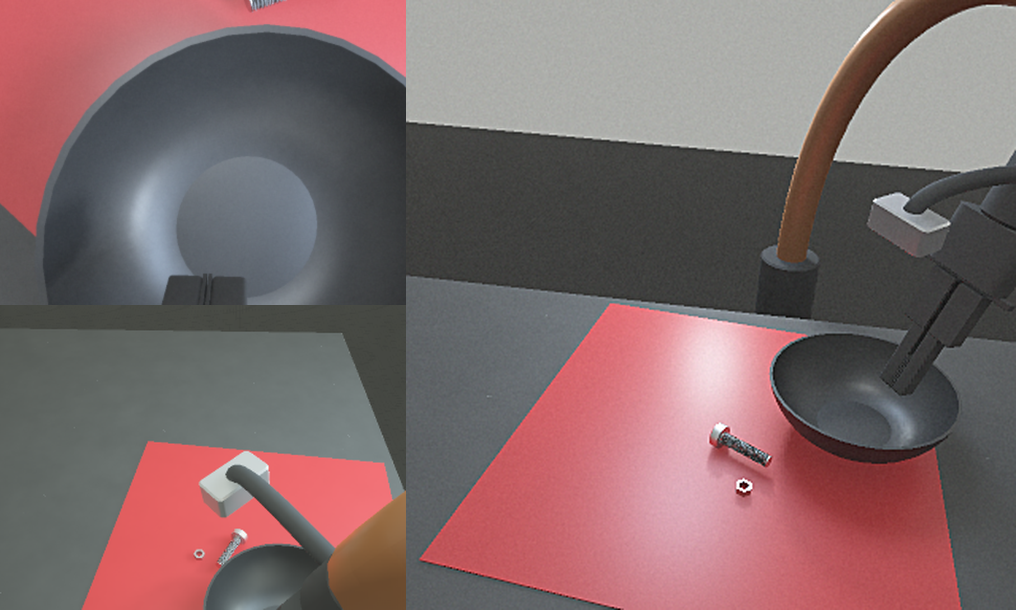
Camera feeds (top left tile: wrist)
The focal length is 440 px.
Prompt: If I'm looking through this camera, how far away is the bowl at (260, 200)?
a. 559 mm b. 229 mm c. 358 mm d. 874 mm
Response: b. 229 mm

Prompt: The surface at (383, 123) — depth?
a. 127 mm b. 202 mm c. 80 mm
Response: b. 202 mm

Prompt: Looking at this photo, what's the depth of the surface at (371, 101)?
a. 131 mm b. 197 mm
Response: b. 197 mm

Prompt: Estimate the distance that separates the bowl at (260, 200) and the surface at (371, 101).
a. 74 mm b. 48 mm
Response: a. 74 mm

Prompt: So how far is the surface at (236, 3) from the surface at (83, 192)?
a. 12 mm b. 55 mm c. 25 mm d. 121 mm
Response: d. 121 mm

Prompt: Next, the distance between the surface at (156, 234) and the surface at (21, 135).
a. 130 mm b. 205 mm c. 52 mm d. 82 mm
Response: d. 82 mm

